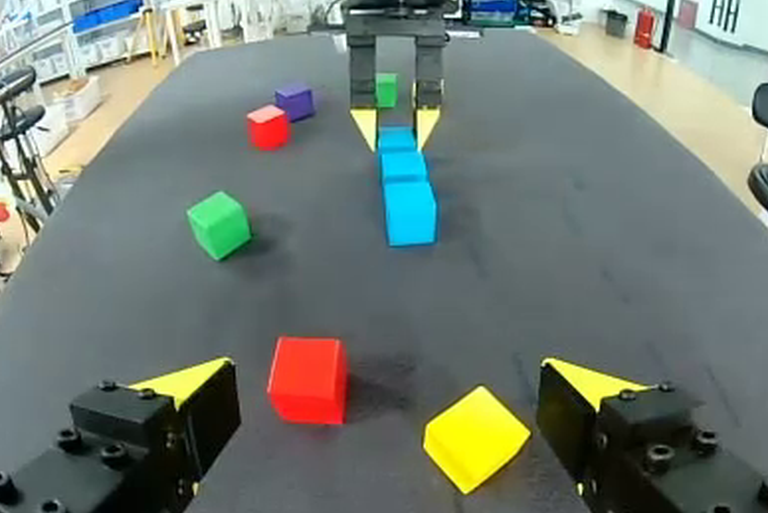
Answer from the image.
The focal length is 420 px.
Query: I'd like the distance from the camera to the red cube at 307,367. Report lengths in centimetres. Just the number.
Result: 17.0
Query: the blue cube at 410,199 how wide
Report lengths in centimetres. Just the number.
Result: 3.1
